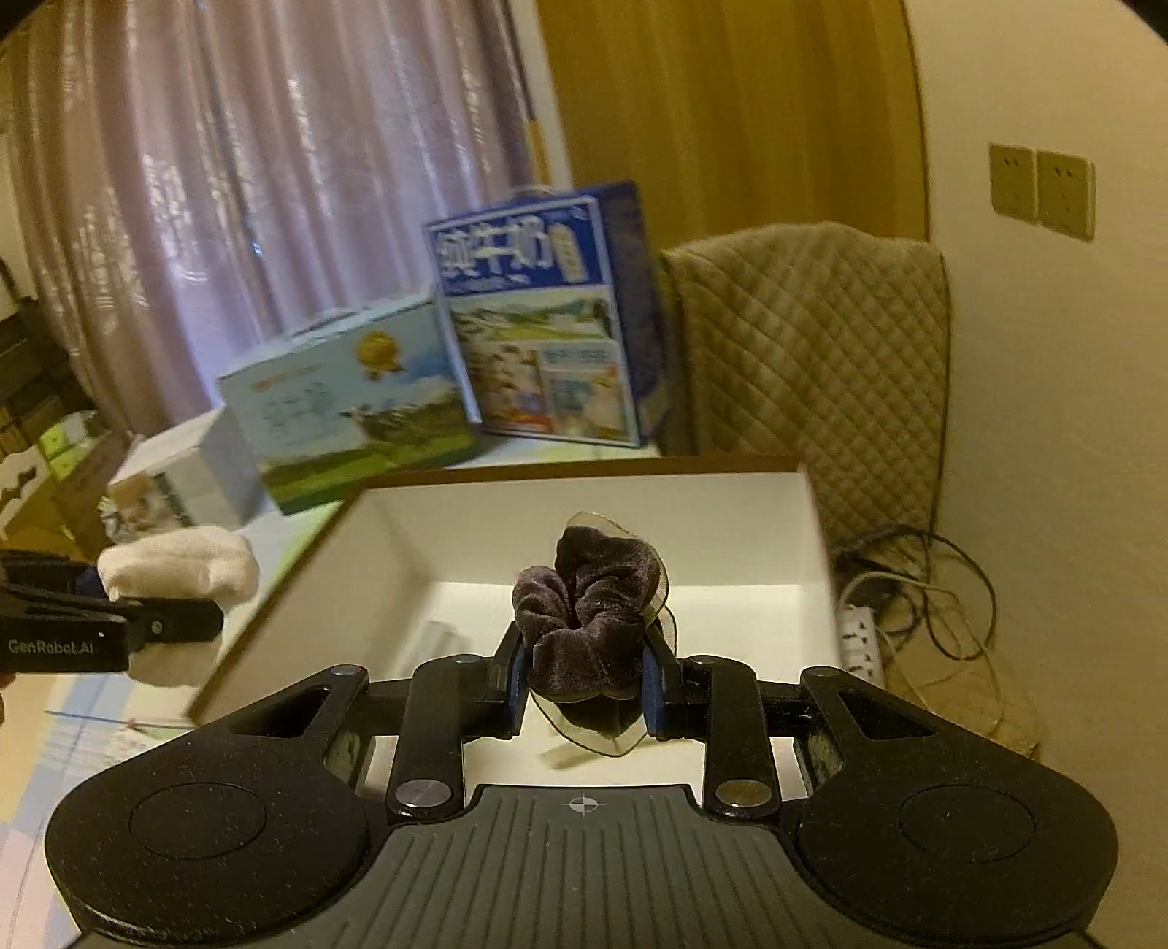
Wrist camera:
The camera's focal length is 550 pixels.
Query: In this image, is the brown velvet scrunchie at pixel (x=577, y=614) narrower than 6cm? Reply YES or NO.
Result: YES
Query: How far back from the lens is the brown velvet scrunchie at pixel (x=577, y=614) in centimetres? Number only.
Result: 12.7
